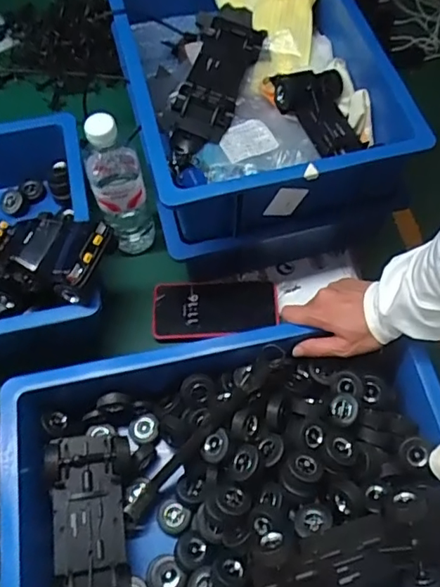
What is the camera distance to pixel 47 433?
0.610 metres

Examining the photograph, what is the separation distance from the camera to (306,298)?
744 mm

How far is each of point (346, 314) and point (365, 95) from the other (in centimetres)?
30.1

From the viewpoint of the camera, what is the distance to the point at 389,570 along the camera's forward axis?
1.660 feet

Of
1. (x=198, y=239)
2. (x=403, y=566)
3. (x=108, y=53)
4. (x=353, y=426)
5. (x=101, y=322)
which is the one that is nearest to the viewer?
(x=403, y=566)

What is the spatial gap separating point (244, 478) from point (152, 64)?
59.9cm

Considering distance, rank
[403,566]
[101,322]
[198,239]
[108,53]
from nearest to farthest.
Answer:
1. [403,566]
2. [198,239]
3. [101,322]
4. [108,53]

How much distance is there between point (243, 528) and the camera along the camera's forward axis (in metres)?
0.549

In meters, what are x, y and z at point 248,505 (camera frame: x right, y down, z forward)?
(0.029, 0.213, 0.557)

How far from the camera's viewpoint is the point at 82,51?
3.087ft

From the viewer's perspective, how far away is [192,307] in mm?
728

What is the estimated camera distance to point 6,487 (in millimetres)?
563

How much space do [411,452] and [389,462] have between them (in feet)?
0.084

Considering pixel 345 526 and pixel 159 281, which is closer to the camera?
pixel 345 526

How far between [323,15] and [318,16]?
0.023 meters

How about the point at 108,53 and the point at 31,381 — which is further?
the point at 108,53

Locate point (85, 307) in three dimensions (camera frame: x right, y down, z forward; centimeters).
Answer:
(-14.9, 1.6, 61.9)

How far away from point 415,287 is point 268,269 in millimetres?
279

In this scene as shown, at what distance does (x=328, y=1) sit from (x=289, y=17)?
8.4cm

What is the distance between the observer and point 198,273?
0.760 meters

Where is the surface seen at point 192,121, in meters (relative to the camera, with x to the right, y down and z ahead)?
(-0.036, -0.223, 0.703)

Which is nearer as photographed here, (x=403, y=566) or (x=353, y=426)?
(x=403, y=566)

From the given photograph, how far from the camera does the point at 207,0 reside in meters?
0.858
